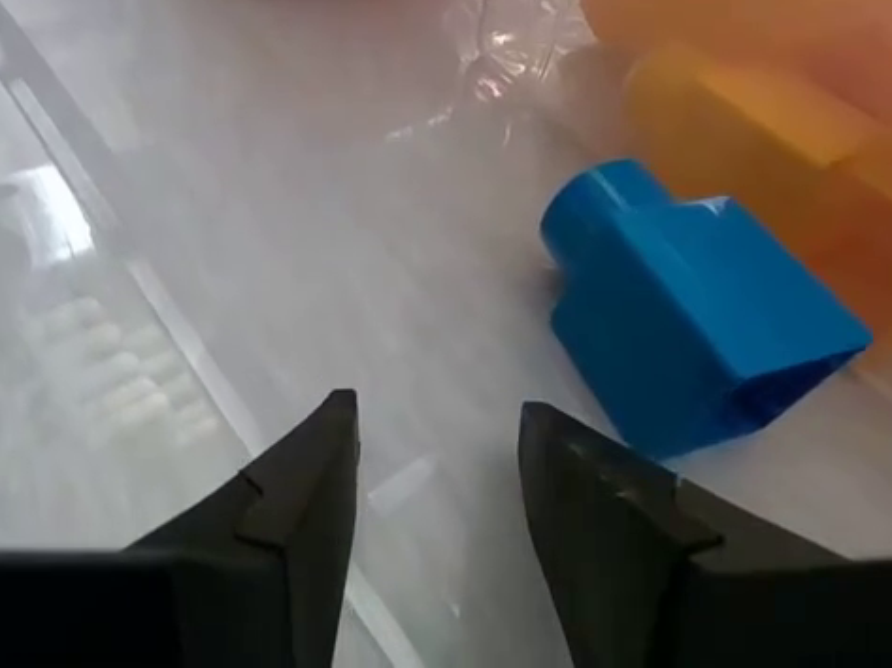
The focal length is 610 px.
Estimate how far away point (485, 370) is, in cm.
13.5
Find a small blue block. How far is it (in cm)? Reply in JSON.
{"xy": [704, 331], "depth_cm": 10.2}
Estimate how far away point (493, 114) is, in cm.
19.5
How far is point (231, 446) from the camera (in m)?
0.116
